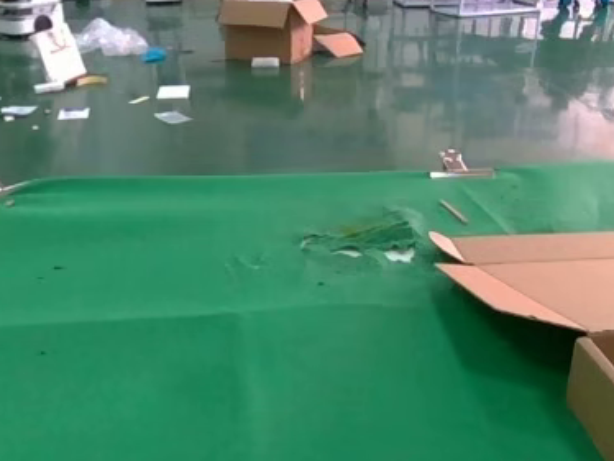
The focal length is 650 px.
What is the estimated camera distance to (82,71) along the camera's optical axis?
12.069 feet

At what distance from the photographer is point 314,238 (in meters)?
0.658

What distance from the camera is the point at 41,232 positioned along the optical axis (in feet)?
2.163

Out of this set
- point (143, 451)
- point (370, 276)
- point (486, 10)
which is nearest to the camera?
point (143, 451)

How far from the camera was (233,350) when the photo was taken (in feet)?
1.603

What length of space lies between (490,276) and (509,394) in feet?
0.426

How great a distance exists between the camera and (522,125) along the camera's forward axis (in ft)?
10.245

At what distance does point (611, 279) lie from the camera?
0.564 metres

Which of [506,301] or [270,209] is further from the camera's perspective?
[270,209]

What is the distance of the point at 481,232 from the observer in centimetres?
69.1

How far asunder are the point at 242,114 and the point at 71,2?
9.750 feet

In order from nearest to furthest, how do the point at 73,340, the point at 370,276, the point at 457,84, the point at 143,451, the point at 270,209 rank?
1. the point at 143,451
2. the point at 73,340
3. the point at 370,276
4. the point at 270,209
5. the point at 457,84

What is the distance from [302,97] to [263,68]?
1.790 feet

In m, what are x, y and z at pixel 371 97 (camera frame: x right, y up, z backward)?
(0.338, 0.704, -3.448)

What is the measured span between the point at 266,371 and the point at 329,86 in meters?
3.280

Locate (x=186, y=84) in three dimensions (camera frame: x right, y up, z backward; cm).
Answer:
(-68.0, 82.3, -357.5)

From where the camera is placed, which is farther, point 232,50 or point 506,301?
point 232,50

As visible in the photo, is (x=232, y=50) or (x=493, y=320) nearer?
(x=493, y=320)

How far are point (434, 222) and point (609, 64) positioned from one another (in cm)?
389.0

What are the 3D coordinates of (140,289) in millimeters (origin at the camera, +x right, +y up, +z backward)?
(-148, -52, -563)

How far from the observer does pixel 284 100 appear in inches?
135.17

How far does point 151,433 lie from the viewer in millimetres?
409

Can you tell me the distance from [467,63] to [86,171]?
2523mm
